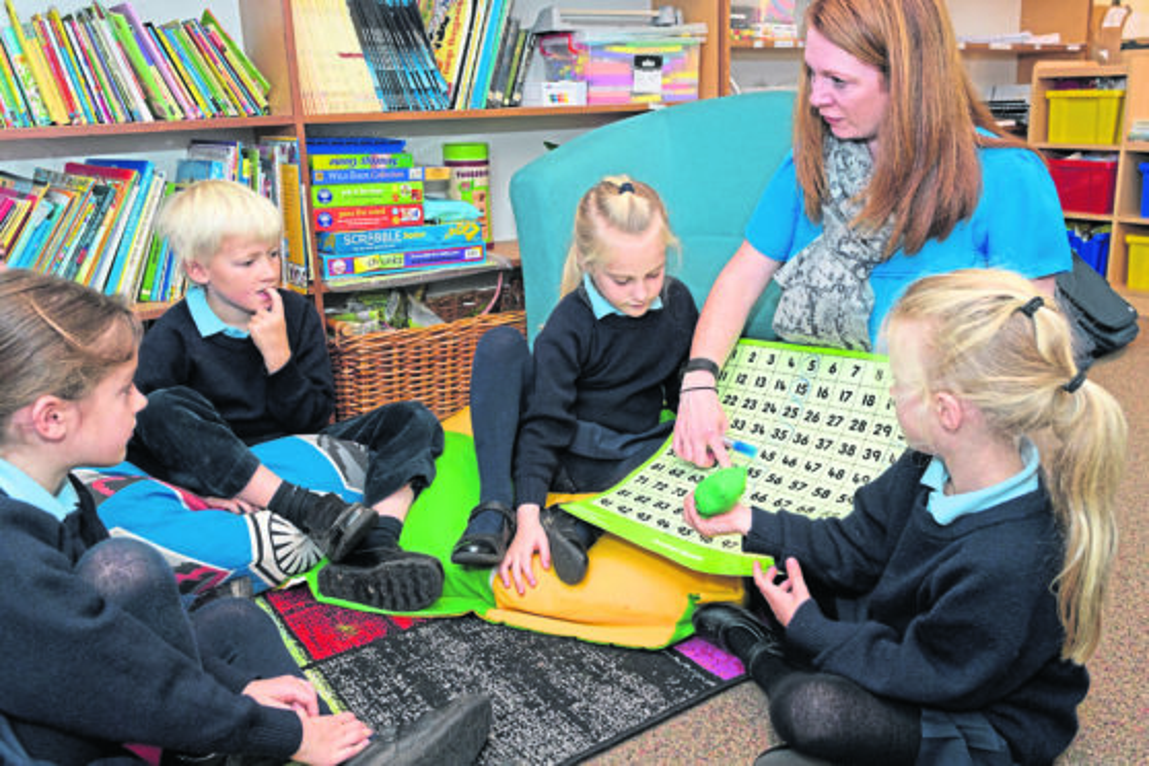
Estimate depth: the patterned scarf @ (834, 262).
7.8 ft
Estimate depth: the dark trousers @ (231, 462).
8.1 ft
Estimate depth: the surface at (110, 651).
6.0 ft
